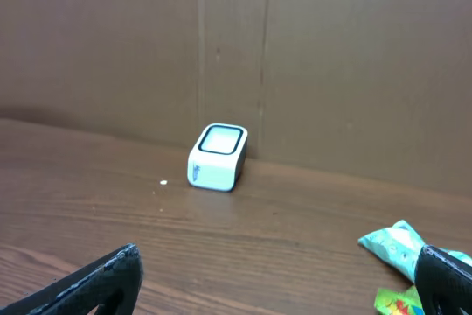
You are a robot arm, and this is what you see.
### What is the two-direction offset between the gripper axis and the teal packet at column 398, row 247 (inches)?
Right by 6 inches / down by 7 inches.

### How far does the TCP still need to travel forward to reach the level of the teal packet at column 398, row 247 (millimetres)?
Approx. 210 millimetres.

